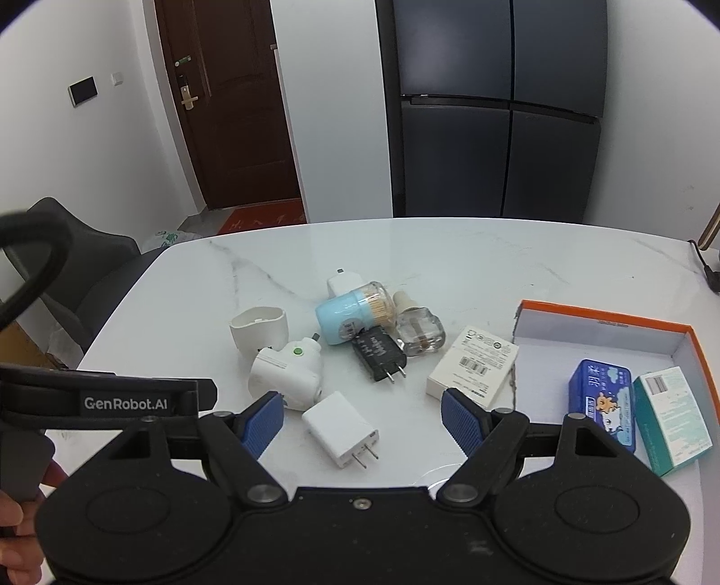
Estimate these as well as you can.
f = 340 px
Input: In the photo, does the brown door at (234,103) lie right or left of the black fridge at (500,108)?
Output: Left.
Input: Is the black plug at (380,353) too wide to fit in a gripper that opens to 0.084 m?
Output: No.
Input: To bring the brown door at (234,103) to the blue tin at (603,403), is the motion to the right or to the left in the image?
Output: Right.
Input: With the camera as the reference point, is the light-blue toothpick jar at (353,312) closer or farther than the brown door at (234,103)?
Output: Closer.
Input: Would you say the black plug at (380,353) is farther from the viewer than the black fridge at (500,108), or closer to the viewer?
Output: Closer.
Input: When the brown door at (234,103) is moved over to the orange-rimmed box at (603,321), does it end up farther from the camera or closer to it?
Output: Closer.
